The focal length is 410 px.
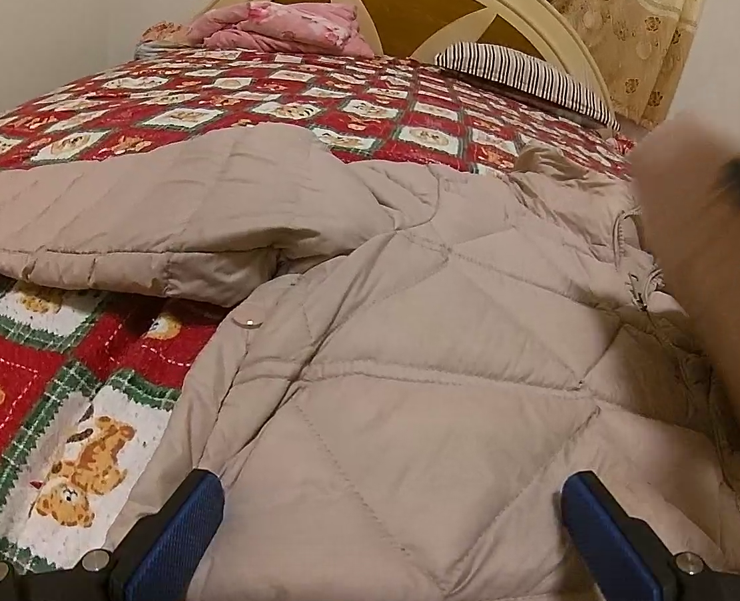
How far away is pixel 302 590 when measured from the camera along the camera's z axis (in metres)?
0.083

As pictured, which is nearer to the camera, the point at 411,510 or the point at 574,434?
the point at 411,510

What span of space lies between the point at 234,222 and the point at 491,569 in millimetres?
165

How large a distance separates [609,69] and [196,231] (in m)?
1.579

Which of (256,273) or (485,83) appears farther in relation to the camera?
(485,83)

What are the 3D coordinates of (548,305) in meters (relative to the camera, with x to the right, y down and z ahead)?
(0.090, 0.001, 0.195)

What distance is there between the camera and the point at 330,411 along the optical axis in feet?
0.420

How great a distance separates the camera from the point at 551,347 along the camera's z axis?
167mm

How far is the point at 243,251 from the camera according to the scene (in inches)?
6.80

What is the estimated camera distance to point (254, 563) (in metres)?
0.087

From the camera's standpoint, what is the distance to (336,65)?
0.857 metres

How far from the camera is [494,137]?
1.840ft

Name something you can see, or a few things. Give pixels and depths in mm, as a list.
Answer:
- pink folded cloth (280,26): 980 mm
- striped pillow (527,73): 1019 mm
- beige quilted jacket (420,363): 145 mm

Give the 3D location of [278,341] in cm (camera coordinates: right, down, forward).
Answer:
(-3.3, 1.4, 14.5)

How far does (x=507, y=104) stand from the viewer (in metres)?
0.961

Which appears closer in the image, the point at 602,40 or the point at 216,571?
the point at 216,571

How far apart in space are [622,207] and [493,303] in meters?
0.226

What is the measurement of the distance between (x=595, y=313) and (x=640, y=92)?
151.0 cm
